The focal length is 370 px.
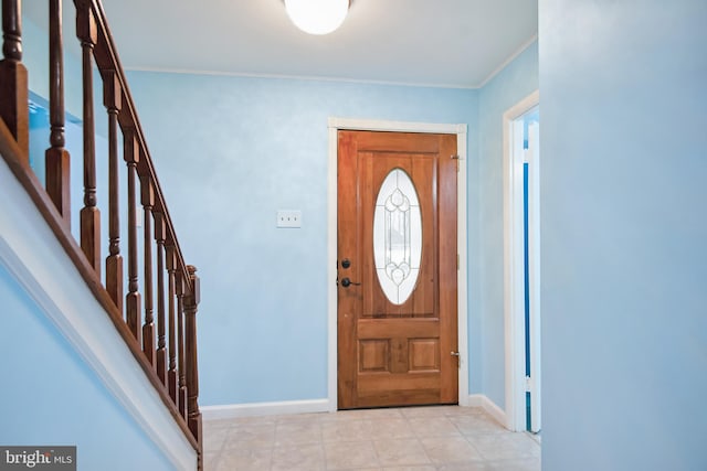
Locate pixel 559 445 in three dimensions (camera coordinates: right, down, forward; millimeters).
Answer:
(664, 677, 1190)

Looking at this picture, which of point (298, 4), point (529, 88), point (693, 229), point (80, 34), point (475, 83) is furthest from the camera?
point (475, 83)

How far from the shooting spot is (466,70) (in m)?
2.51

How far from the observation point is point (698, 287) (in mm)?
792

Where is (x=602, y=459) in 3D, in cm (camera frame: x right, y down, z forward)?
(69, 62, 102)

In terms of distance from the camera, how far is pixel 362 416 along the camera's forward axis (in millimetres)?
2549

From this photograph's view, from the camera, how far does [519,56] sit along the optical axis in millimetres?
2283

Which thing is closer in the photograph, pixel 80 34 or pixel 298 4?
pixel 80 34

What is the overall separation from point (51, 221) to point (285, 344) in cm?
198

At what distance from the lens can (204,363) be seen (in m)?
2.51

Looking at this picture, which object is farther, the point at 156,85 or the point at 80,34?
the point at 156,85

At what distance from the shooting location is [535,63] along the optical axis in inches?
84.1

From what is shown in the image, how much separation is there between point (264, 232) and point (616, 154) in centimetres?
208

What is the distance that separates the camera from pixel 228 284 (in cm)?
254

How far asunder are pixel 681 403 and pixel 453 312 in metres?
1.93

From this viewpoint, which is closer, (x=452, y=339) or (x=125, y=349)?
(x=125, y=349)

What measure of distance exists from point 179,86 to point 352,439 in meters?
2.56

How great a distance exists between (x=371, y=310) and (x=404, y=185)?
0.94 m

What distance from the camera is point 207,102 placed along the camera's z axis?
99.7 inches

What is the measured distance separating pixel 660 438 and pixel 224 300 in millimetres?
2316

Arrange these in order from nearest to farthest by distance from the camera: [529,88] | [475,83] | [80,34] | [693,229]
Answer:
[693,229]
[80,34]
[529,88]
[475,83]

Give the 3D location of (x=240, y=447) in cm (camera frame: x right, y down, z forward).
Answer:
(-66, 124, 216)

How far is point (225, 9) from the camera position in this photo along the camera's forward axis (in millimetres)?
1849
